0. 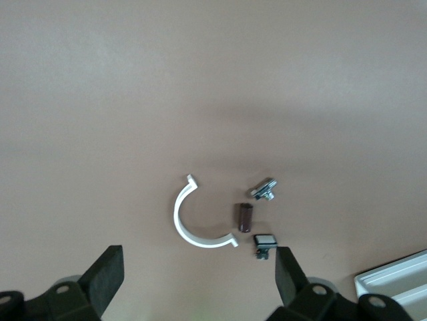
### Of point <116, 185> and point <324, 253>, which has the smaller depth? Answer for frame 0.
It looks like point <116, 185> is nearer.

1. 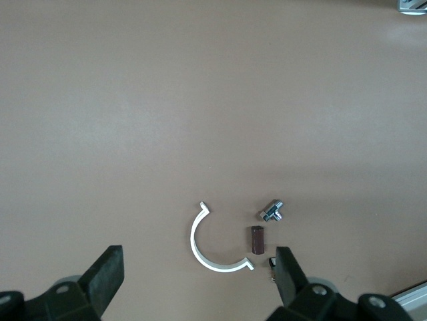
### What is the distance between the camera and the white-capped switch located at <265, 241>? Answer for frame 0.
That's 0.601 m.

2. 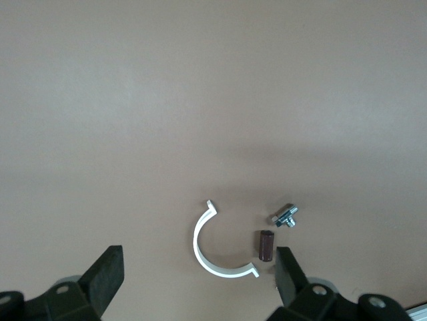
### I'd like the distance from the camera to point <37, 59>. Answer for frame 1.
The depth is 0.584 m.

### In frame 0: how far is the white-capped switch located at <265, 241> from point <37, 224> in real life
About 0.503 m apart.

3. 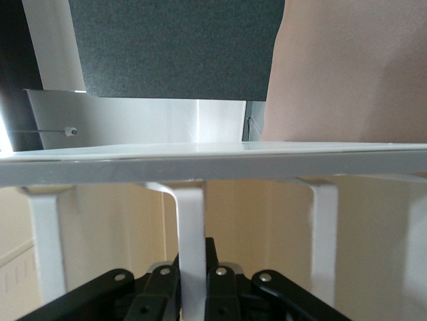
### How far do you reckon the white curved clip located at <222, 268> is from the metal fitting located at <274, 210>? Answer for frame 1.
Just about 0.184 m.

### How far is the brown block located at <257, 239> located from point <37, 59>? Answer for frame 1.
Estimated: 0.653 m.

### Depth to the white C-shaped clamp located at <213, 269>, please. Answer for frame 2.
I'd estimate 0.563 m.

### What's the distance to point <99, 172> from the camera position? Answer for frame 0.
Looks like 0.533 m.

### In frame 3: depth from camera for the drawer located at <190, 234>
0.120 m, roughly.

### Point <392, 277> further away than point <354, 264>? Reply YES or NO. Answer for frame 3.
NO.

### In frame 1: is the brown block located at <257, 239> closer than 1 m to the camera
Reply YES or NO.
YES.

